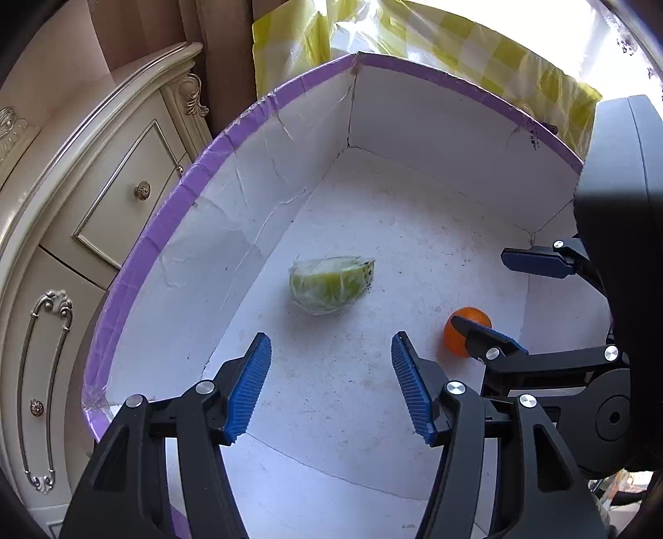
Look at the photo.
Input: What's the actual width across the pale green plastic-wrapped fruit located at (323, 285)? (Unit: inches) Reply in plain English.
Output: The pale green plastic-wrapped fruit located at (323, 285) is approximately 1.3 in in width.
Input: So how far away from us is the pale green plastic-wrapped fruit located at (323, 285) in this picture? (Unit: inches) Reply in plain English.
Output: Seen from the camera, the pale green plastic-wrapped fruit located at (323, 285) lies at a depth of 6.0 in.
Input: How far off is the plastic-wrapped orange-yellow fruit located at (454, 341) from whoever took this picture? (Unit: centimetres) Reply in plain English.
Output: The depth of the plastic-wrapped orange-yellow fruit located at (454, 341) is 17.2 cm.
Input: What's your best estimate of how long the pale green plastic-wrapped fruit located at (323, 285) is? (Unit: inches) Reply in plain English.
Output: The longest visible dimension of the pale green plastic-wrapped fruit located at (323, 285) is 2.0 in.
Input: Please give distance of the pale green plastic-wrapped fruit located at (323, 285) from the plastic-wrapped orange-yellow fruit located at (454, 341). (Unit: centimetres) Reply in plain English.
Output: The distance separating the pale green plastic-wrapped fruit located at (323, 285) and the plastic-wrapped orange-yellow fruit located at (454, 341) is roughly 10.8 cm.
